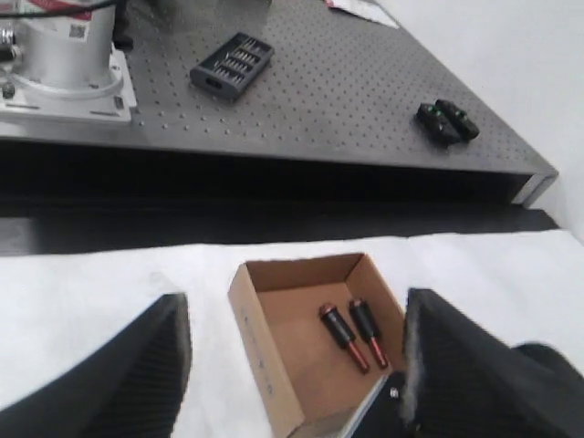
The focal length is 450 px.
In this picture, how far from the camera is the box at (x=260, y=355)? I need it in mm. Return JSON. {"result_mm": 382}
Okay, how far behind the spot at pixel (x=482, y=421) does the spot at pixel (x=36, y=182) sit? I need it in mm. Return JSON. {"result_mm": 373}
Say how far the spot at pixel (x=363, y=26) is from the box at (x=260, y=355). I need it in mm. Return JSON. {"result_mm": 915}
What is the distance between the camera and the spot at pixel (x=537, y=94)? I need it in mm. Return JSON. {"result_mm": 865}
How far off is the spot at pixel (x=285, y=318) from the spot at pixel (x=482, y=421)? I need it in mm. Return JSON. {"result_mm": 382}
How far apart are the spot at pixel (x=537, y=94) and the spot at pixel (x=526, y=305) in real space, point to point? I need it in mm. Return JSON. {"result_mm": 455}
